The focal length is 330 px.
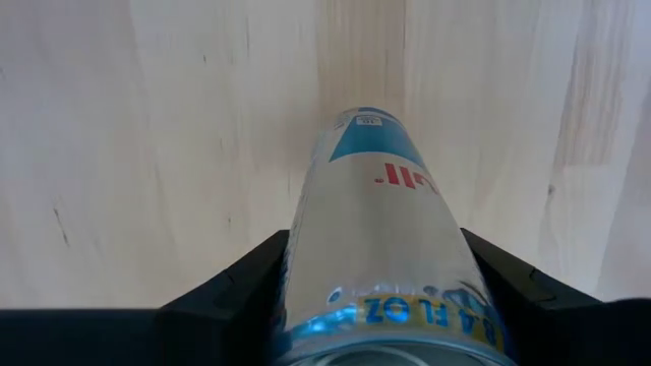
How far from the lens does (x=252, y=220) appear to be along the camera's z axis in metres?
0.199

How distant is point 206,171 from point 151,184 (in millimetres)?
34

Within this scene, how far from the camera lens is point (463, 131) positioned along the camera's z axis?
0.188 meters

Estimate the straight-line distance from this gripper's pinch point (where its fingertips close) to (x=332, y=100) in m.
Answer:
0.097

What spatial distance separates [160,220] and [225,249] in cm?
4.2

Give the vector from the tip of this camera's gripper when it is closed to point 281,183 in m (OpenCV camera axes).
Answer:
(-0.038, -0.021, 0.083)

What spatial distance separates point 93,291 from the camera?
8.20 inches

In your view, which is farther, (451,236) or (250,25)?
(250,25)

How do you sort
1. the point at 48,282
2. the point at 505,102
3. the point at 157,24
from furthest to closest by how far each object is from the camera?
the point at 48,282
the point at 505,102
the point at 157,24

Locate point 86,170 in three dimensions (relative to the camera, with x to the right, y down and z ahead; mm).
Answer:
(-137, -9, 185)

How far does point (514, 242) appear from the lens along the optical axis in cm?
21.2

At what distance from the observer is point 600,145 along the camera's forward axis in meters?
0.195

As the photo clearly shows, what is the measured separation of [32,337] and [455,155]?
0.632ft

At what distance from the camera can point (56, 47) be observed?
0.541ft

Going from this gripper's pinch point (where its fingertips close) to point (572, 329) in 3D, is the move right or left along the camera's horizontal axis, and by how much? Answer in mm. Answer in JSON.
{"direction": "right", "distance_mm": 28}

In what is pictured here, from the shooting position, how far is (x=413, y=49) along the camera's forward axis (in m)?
0.174

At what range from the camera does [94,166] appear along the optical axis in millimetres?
184

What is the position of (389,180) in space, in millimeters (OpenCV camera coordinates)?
(16, -2, 89)

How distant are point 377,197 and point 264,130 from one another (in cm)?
11.7

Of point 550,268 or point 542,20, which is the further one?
point 550,268

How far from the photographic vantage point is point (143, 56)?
0.552ft

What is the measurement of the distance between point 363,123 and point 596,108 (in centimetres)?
15.3

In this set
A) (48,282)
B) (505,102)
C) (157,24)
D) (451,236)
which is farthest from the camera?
(48,282)

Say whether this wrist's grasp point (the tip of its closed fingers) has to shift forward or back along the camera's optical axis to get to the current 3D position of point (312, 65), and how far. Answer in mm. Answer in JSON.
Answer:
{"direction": "forward", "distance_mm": 64}

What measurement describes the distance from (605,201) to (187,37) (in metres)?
0.265

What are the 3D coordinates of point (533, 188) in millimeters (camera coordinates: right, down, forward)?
(126, 1, 201)

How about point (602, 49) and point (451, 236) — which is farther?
point (602, 49)
